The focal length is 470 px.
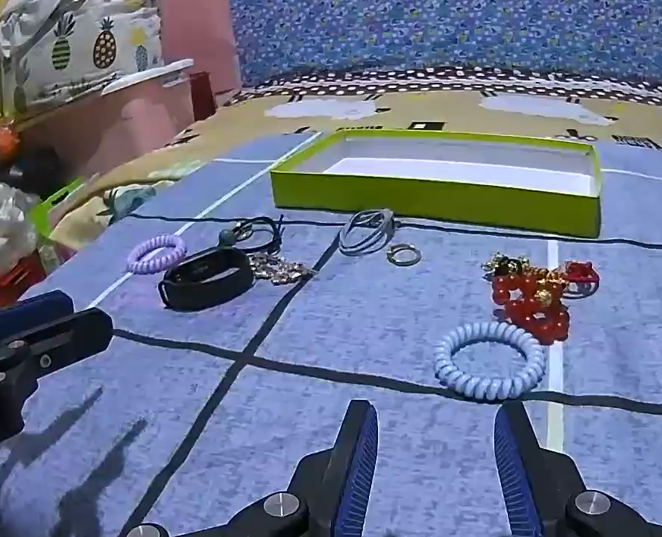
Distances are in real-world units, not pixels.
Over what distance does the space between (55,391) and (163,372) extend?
7.9 cm

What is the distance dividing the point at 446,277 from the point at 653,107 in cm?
119.8

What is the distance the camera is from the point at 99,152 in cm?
118.5

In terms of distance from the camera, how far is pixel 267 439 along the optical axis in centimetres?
19.3

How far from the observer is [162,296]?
0.312 metres

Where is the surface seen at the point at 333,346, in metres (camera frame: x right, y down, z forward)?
(0.001, 0.040, 0.242)

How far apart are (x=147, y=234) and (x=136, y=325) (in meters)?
0.153

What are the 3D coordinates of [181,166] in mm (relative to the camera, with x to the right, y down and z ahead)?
(-285, -189, 832)

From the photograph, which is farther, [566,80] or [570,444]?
[566,80]

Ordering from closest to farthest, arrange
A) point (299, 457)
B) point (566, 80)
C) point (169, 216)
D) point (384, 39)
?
point (299, 457)
point (169, 216)
point (566, 80)
point (384, 39)

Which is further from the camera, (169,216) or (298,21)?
(298,21)

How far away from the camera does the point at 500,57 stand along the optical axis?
54.56 inches

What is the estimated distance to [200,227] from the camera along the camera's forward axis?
41.5 centimetres

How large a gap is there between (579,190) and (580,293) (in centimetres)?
17.9

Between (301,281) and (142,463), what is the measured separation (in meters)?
0.159

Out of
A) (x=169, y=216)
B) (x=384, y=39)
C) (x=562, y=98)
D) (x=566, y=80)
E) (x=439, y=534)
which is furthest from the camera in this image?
(x=384, y=39)

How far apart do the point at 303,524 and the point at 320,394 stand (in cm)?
14.1

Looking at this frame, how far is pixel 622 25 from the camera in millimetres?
1177

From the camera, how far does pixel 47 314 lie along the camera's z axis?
0.659 ft

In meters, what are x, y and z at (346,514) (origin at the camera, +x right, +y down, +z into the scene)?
(0.001, 0.046, 0.080)

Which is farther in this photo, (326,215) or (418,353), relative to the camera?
(326,215)

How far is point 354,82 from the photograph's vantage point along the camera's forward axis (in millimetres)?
1419

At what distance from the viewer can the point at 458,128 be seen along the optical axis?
871 millimetres
